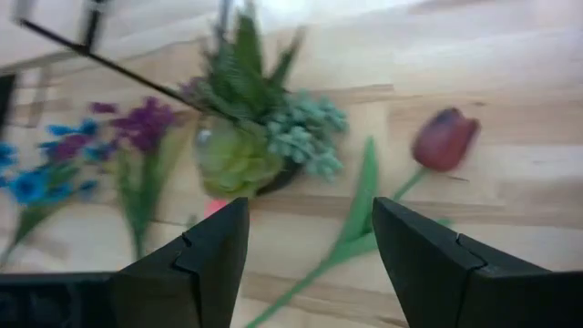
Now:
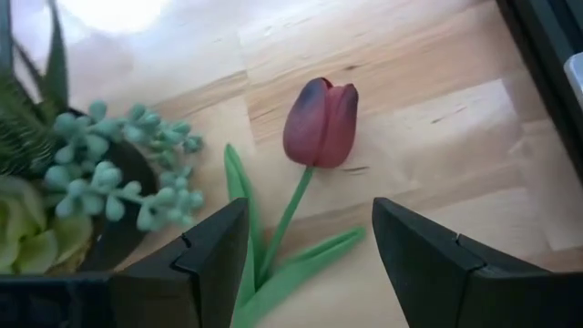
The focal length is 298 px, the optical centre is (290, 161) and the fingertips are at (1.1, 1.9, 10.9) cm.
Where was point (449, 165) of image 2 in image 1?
[538, 197]
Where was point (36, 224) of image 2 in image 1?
[258, 152]
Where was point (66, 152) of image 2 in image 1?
[282, 115]
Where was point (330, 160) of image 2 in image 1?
[440, 167]
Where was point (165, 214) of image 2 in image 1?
[323, 169]
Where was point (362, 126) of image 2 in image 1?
[474, 149]
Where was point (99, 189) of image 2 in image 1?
[294, 142]
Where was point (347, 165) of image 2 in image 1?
[452, 174]
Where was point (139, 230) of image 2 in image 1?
[305, 173]
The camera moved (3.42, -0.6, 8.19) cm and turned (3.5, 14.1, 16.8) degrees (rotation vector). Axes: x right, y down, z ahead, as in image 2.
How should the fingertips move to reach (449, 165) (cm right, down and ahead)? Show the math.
In image 1: (538, 197)
Lens distortion: small, but the point shifts too little to triangulate reliably
Depth by eye: about 15.7 cm
Right of the camera = (x - centre x) * depth / focal length = (449 - 290) * 15.7 / 298 = 8.4 cm
Down from the camera = (y - centre y) * depth / focal length = (165 - 161) * 15.7 / 298 = 0.2 cm
Offset = (right, down, depth) - fingertips = (8.4, 0.2, 15.7) - (1.1, 1.9, 10.9) = (7.3, -1.7, 4.8) cm
If I closed now, would that point be between the fingertips? no
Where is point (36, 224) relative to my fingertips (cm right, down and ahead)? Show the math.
In image 1: (258, 152)
Lens distortion: small
With the camera's turn undone = (258, 152) rotated by (-3.5, -14.1, -16.8) degrees = (183, 191)
Shift in x = 183 - 36 = 147 px
Pixels from centre = 183 - 290 = -107 px
Depth = (focal length * move right - pixels from centre * move ahead) / shift = (298 * 3.42 - (-107) * 8.19) / 147 = (1019.16 - (-876.33)) / 147 = 1895.49 / 147 = 12.9 cm
Right of the camera = (x - centre x) * depth / focal length = (36 - 290) * 12.9 / 298 = -11.0 cm
Down from the camera = (y - centre y) * depth / focal length = (224 - 161) * 12.9 / 298 = 2.7 cm
Offset = (right, down, depth) - fingertips = (-11.0, 2.7, 12.9) - (1.1, 1.9, 10.9) = (-12.1, 0.8, 2.0) cm
If I closed now, would that point be between the fingertips? no
